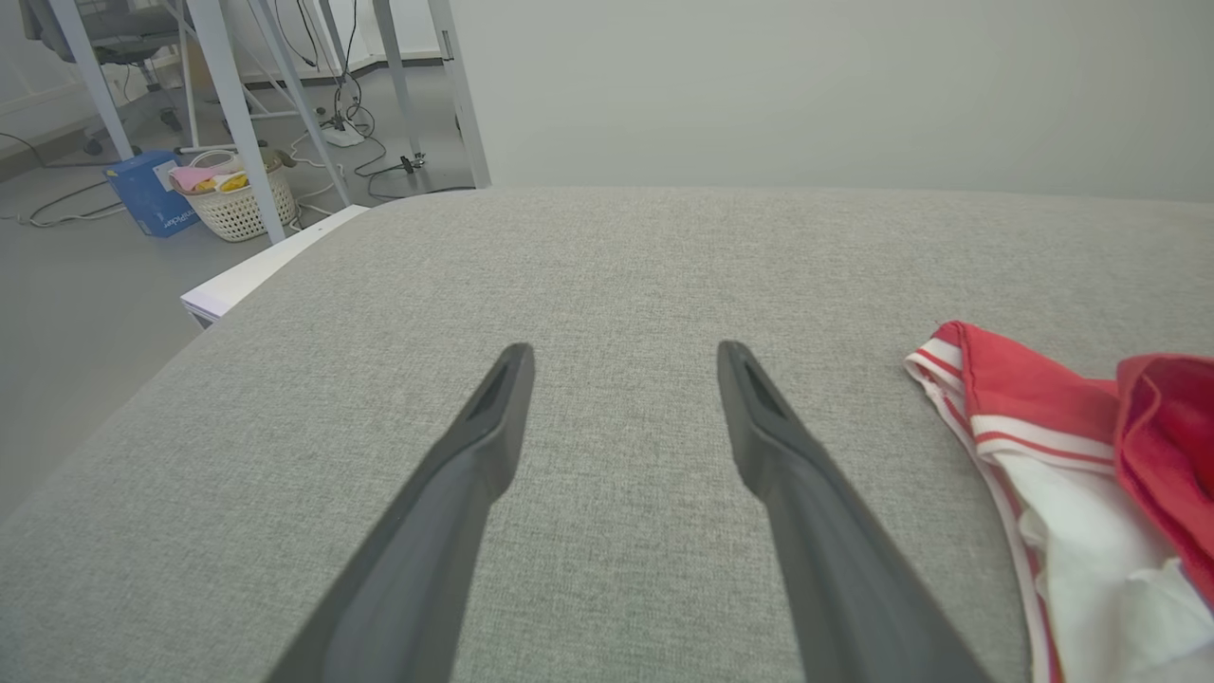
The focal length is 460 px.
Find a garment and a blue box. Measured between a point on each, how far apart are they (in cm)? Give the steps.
Garment: at (1043, 427), depth ≈ 16.5 cm
Blue box: at (146, 189), depth ≈ 121.4 cm
Difference across the image ≈ 148.7 cm
Depth difference = 121.4 − 16.5 = 104.9 cm
Straight-line distance = √(difference across the image² + depth difference²) = √(148.7² + 104.9²) = 182.0 cm
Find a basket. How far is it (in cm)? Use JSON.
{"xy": [232, 185], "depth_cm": 115.1}
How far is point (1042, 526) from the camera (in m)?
0.140
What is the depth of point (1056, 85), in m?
0.475
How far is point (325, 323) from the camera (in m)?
0.287
